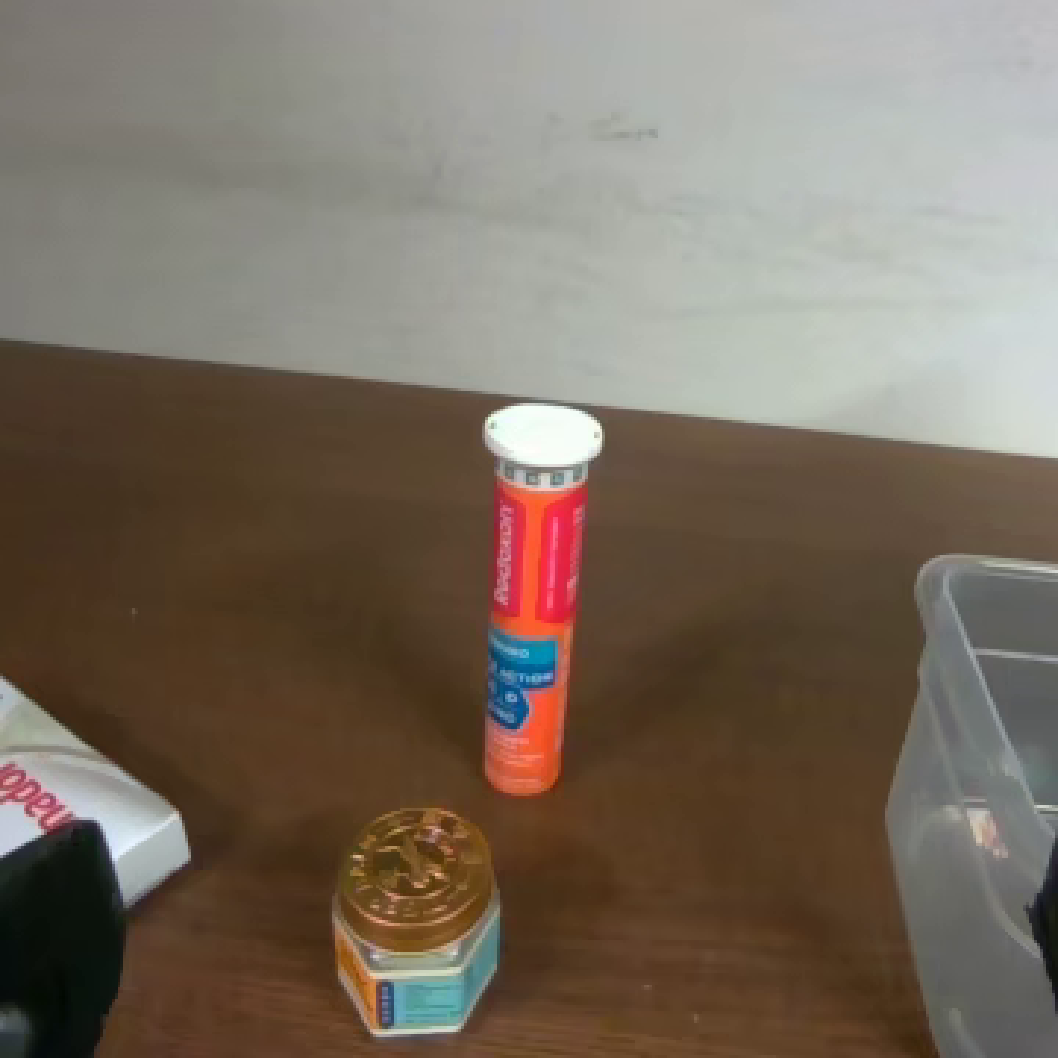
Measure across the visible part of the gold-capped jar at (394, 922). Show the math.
Real size ≈ 4.1 cm
Endpoints: (333, 922), (498, 922)
Size in the image = 498 − 333 = 165 px
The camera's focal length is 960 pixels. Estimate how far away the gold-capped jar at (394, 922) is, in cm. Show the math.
Depth = focal length × real size / size in the image = 960 × 4.1 / 165 = 23.9 cm
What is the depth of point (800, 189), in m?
0.56
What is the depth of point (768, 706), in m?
0.39
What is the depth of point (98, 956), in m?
0.09
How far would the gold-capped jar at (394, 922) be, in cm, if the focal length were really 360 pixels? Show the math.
Depth = focal length × real size / size in the image = 360 × 4.1 / 165 = 8.9 cm
